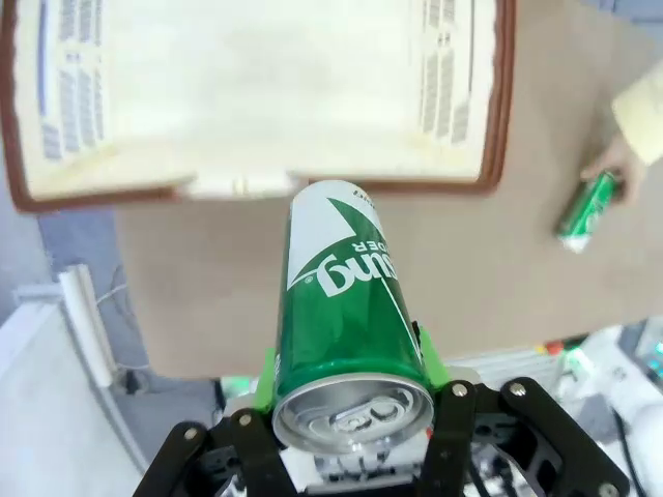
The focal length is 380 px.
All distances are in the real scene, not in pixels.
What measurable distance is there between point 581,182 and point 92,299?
5.713ft

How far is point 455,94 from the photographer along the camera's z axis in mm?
307

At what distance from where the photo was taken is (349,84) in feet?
1.330

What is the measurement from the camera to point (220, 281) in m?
0.494

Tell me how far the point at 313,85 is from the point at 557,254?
46.0cm

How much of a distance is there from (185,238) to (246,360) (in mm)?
214

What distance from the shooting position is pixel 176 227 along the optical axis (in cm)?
45.5

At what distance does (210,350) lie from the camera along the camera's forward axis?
1.773 ft

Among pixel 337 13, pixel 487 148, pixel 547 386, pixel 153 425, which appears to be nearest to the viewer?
pixel 487 148

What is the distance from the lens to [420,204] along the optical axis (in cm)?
48.0

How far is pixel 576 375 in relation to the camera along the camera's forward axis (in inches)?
31.71

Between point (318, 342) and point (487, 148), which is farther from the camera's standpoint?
point (487, 148)

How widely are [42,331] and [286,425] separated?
5.034ft

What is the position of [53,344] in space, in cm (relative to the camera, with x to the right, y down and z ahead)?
(-112.8, 36.1, 119.1)

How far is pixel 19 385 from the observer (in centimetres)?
89.0

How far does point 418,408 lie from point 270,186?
18.5 centimetres

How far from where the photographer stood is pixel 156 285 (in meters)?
0.486

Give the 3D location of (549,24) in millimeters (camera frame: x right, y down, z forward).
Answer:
(298, -317, 386)

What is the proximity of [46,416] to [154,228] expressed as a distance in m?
1.179

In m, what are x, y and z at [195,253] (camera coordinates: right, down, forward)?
(-0.181, -0.002, 0.473)

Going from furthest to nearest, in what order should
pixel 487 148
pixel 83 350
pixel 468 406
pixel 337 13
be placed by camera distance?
1. pixel 83 350
2. pixel 337 13
3. pixel 487 148
4. pixel 468 406

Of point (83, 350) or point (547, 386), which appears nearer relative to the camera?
point (547, 386)

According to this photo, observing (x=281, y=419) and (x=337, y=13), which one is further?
(x=337, y=13)
